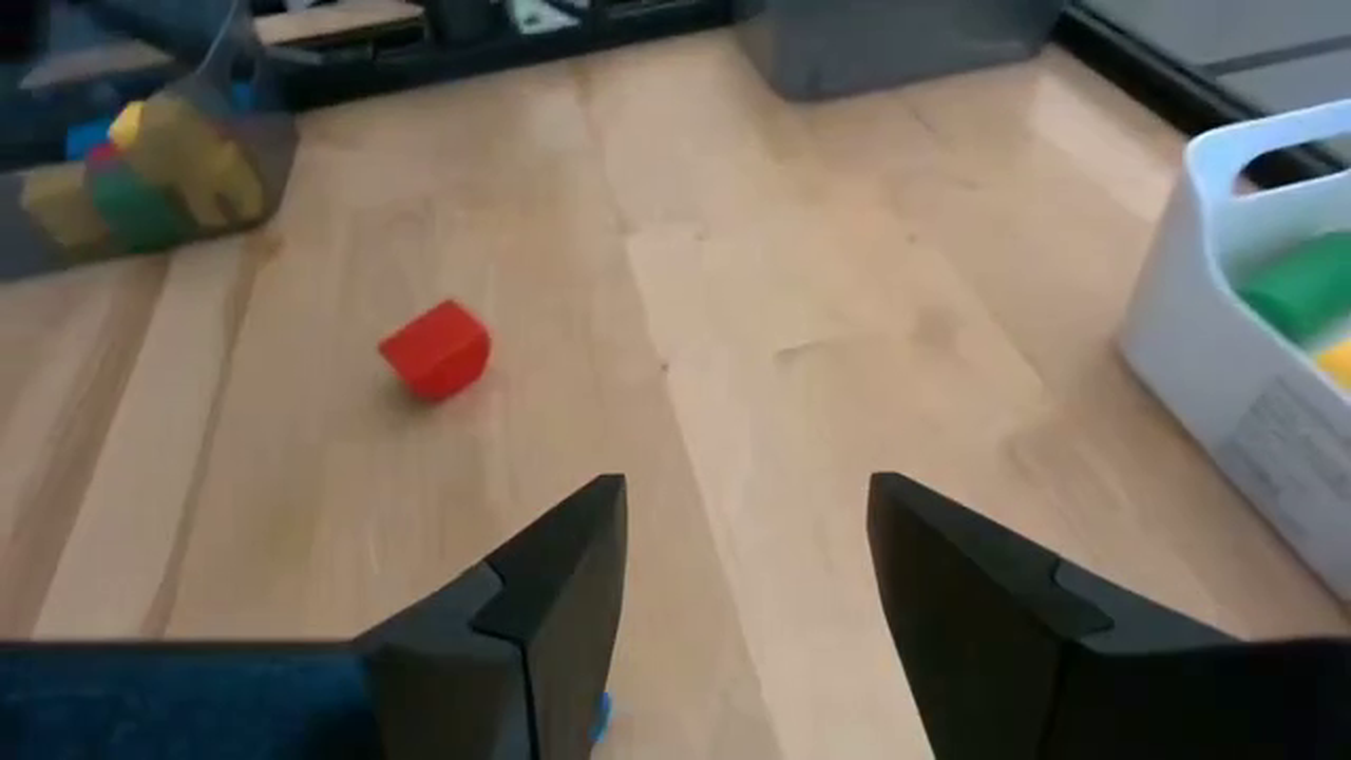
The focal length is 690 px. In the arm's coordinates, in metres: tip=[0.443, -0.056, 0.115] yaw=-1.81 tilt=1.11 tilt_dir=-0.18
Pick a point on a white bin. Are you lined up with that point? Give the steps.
White bin: pixel (1246, 391)
Going straight down, the gripper lands at: (765, 728)
Error right in the picture ≈ 0.159 m
Error up in the picture ≈ 0.082 m
Picture right, in the arm's axes = (cos(yaw), sin(yaw)) = (cos(-1.81), sin(-1.81)) = (-0.237, -0.972)
Picture up, in the arm's axes = (-sin(yaw), cos(yaw)) = (0.972, -0.237)
Move = error right × picture right + error up × picture up = 0.159 × (-0.237, -0.972) + 0.082 × (0.972, -0.237) = (0.042, -0.174) m
Target = tip + move = (0.443, -0.056) + (0.042, -0.174) = (0.485, -0.230) m
Length of the move = √(0.042² + (-0.174)²) = 0.179 m
Lined up (within 0.02 m)? 0.179 ≥ 0.02, so no
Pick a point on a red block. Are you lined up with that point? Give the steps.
Red block: pixel (438, 349)
Going straight down, the gripper lands at: (765, 728)
Error right in the picture ≈ -0.118 m
Error up in the picture ≈ 0.137 m
Picture right, in the arm's axes = (cos(yaw), sin(yaw)) = (cos(-1.81), sin(-1.81)) = (-0.237, -0.972)
Picture up, in the arm's axes = (-sin(yaw), cos(yaw)) = (0.972, -0.237)
Move = error right × picture right + error up × picture up = -0.118 × (-0.237, -0.972) + 0.137 × (0.972, -0.237) = (0.161, 0.082) m
Target = tip + move = (0.443, -0.056) + (0.161, 0.082) = (0.604, 0.026) m
Length of the move = √(0.161² + 0.082²) = 0.181 m
Lined up (within 0.02 m)? 0.181 ≥ 0.02, so no
